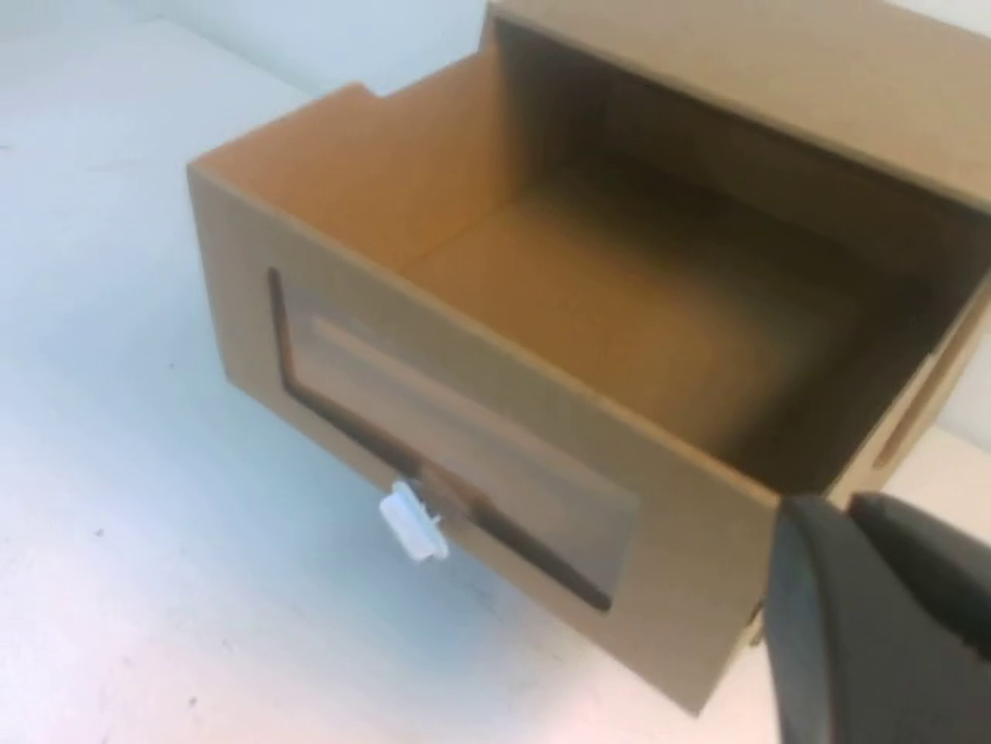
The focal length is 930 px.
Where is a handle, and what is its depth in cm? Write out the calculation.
Position in the image: (414, 526)
Opposite edges: (392, 489), (438, 559)
Apparent span = sqrt((438 - 392)**2 + (559 - 489)**2) = 84 px
Physical span ~ 3.6 cm
Depth = focal length * physical span / apparent span = 930 * 3.6 / 84 = 39.9 cm
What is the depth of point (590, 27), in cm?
49.0
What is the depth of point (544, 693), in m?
0.492
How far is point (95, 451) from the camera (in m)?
0.573
